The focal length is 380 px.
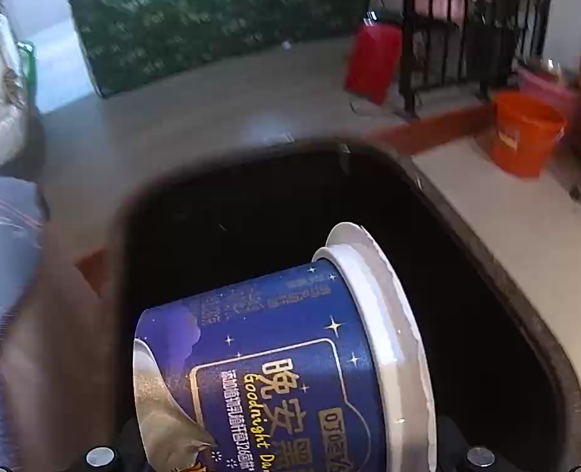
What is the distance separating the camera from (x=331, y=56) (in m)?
1.929

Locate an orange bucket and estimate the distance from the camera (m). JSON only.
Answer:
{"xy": [527, 136], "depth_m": 1.105}

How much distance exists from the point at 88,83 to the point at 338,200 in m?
2.456

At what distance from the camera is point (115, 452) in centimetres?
7.0

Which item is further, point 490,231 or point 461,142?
point 461,142

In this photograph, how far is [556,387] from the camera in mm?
120

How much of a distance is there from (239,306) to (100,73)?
2165 mm

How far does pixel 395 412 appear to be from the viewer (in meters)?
0.073

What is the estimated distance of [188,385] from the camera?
0.079m

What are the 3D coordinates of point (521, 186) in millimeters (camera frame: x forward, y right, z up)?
(1195, 822, 205)

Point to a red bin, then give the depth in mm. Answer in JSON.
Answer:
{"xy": [372, 55], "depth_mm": 1335}

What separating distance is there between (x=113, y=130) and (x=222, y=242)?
147.0 cm

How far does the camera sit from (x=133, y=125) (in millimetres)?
1511

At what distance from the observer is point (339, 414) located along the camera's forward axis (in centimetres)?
7.5

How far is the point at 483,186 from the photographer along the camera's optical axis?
120.2 cm

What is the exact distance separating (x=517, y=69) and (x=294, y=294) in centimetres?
179.8

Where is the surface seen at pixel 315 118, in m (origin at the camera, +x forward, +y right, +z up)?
(1.335, 0.088, 0.424)

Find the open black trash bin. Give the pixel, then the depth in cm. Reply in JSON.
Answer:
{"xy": [527, 309], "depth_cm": 15.2}

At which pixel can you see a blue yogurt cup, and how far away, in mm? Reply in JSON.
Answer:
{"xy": [285, 384], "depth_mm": 78}

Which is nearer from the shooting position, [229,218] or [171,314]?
[171,314]

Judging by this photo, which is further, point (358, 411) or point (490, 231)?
point (490, 231)
